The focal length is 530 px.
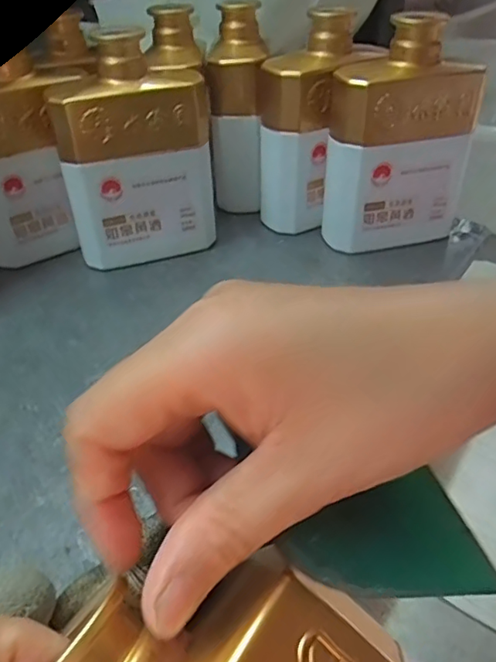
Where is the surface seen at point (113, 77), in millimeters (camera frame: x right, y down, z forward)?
(-92, -173, 360)

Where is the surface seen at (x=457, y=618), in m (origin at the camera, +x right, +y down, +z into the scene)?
(0.133, 0.182, 0.334)

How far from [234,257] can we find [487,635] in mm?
323

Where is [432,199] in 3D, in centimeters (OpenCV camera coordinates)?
(14.9, -10.7, 42.7)

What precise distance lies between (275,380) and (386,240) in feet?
1.102

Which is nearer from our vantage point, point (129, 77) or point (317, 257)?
point (129, 77)

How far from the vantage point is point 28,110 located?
15.10 inches

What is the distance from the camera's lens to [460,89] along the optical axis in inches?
14.55

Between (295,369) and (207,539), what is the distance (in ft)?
0.158

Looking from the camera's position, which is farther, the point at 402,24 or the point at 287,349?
the point at 402,24

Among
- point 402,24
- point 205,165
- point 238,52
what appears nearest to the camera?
point 402,24

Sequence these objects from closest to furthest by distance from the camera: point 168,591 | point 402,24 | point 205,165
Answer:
point 168,591, point 402,24, point 205,165

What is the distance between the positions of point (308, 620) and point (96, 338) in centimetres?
26.7

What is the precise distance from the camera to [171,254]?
0.443m

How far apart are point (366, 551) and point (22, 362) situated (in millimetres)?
278

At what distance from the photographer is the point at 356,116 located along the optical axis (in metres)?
0.375

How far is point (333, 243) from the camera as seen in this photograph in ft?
1.476

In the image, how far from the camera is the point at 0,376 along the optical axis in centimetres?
34.0

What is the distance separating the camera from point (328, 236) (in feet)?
1.488

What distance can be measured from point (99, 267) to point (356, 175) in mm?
217

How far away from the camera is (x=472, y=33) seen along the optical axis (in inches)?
43.08

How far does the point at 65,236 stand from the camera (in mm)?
449

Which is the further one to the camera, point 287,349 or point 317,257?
point 317,257
